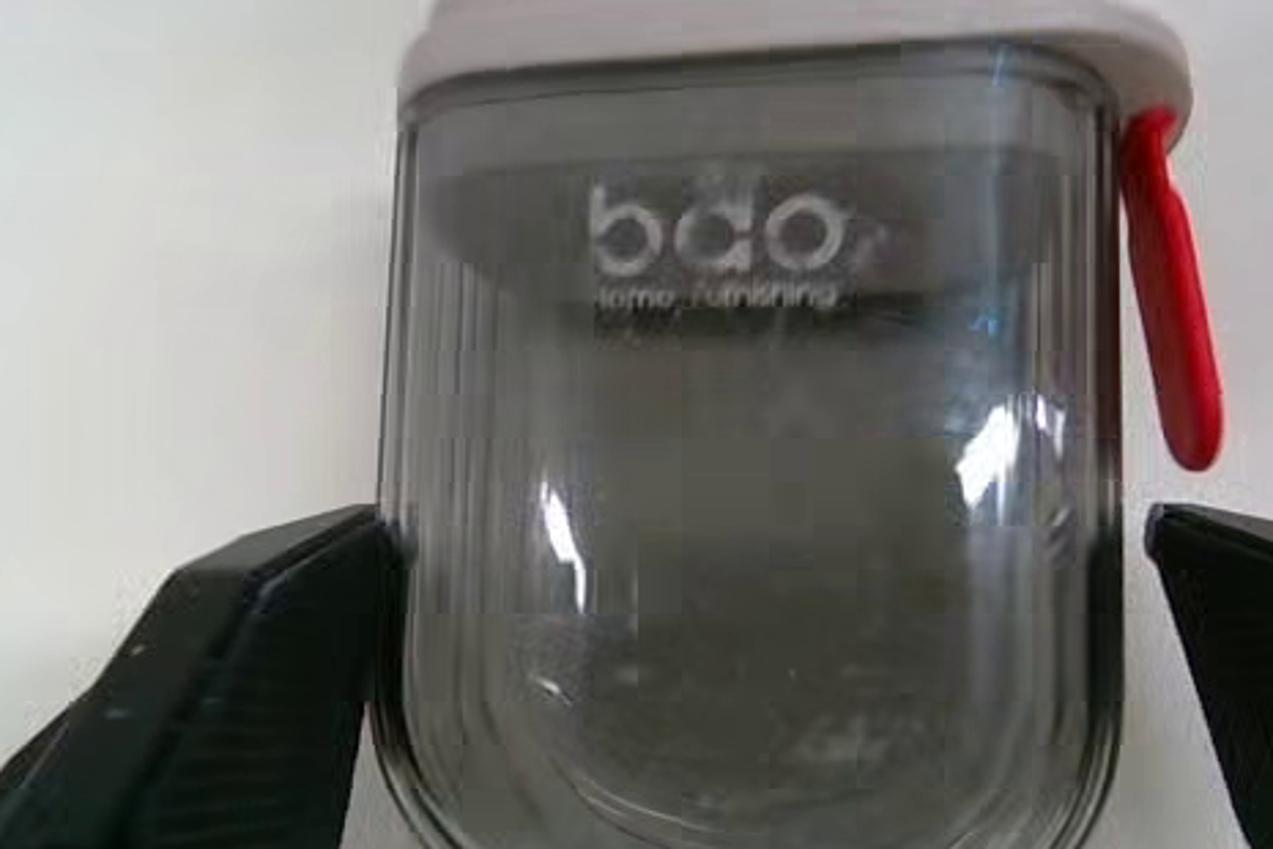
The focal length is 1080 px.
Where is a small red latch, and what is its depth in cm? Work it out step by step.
Pixel: (1164, 250)
Edges: (1141, 115), (1200, 469)
Size in the image = √((1200 - 1141)² + (469 - 115)²) = 359 px
Actual size ≈ 3.3 cm
Depth = focal length · actual size / size in the image = 1080 · 3.3 / 359 = 9.9 cm
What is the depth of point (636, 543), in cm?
9.1
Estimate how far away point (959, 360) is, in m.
0.09
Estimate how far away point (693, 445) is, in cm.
9.2
